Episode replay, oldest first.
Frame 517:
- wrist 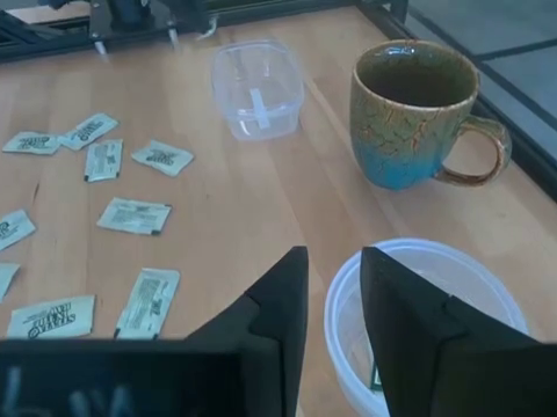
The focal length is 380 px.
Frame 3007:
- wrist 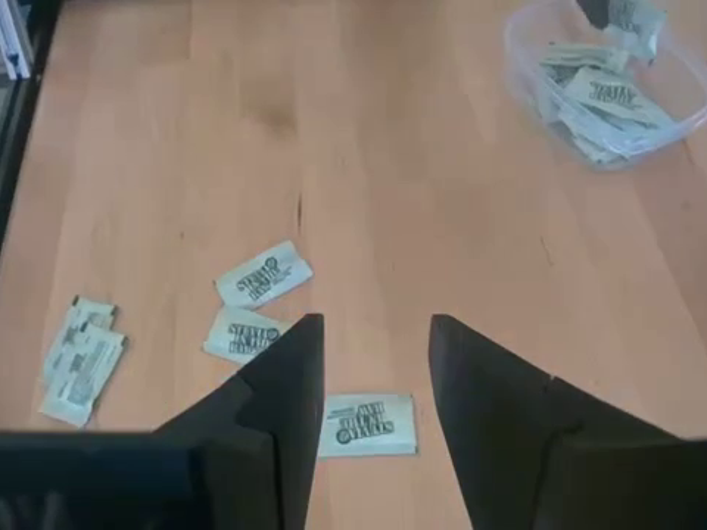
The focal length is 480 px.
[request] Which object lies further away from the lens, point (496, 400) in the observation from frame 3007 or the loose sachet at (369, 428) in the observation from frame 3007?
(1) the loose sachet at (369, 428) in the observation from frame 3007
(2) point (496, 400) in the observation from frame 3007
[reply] 1
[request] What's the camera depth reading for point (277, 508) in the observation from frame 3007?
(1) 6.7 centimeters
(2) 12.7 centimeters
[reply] 1
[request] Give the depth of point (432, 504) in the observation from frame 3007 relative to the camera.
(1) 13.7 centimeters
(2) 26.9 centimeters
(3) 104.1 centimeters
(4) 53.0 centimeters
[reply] 2
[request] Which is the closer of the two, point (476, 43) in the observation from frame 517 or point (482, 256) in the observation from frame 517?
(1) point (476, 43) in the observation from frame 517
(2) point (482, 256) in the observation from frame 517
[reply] 2
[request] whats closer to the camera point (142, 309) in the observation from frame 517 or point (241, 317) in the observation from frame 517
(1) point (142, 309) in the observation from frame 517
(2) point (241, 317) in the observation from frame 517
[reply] 2
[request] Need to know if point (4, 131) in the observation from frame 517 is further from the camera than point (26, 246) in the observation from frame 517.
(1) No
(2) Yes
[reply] 2
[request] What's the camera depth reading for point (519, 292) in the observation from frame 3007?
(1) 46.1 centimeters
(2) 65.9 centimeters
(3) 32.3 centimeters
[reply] 3
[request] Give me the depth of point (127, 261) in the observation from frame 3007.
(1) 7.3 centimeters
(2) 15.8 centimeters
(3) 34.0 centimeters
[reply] 3
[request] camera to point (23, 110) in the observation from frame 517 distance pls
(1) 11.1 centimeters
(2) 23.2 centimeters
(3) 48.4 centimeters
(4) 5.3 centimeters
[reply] 3
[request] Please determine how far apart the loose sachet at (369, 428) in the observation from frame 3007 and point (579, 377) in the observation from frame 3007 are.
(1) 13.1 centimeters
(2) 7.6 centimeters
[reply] 1
